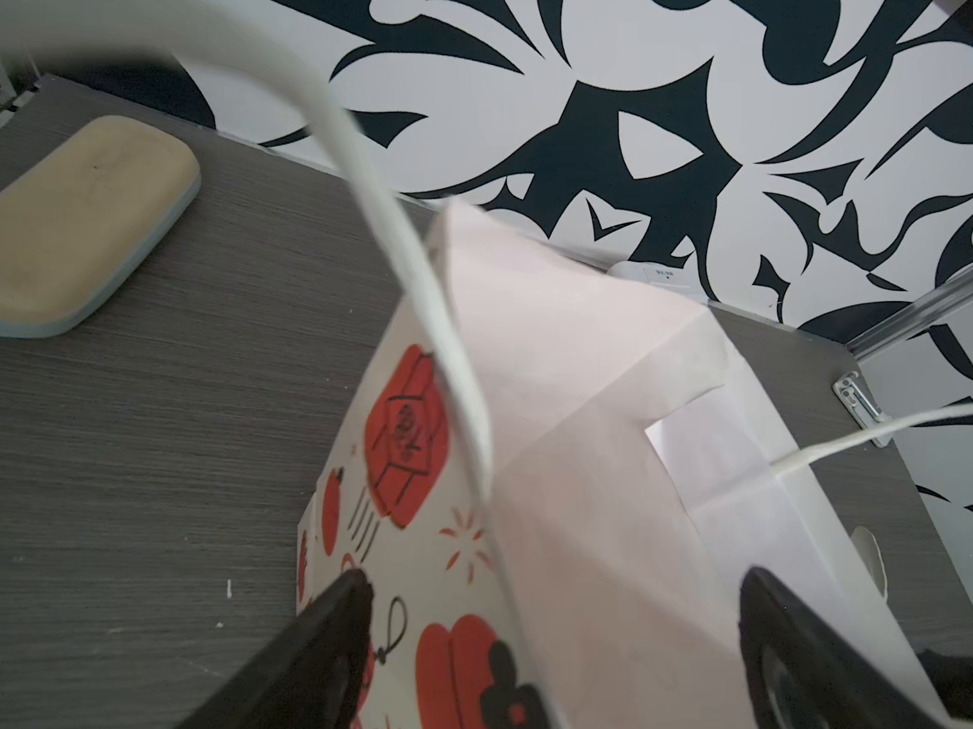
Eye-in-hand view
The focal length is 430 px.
**Question:** Looking through the gripper camera, what's the vertical distance between the gripper's aim line and the beige zip case at x=59, y=222, in m? Just the number. Use signs: + is up.
**Answer:** 0.030

**Question:** Check: the beige zip case at x=59, y=222 lies to the left of the end effector?
**Answer:** yes

**Question:** gripper pushed 0.35 m where it points... still short of the beige zip case at x=59, y=222?
**Answer:** no

